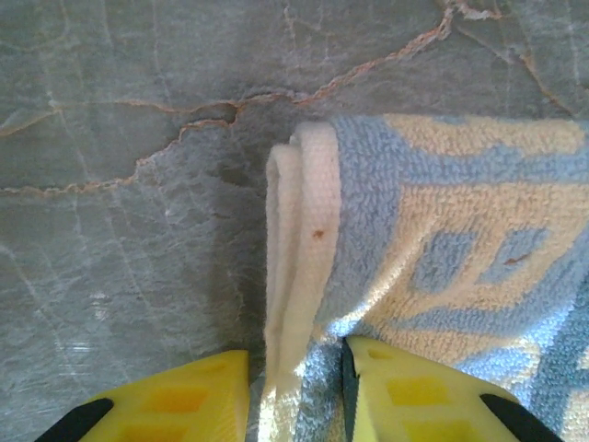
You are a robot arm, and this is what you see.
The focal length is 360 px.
the towel seen at (442, 230) range from camera: 0.08 metres
horizontal and vertical fingertip correction for the towel seen at (442, 230): Right by 0.03 metres; up by 0.04 metres
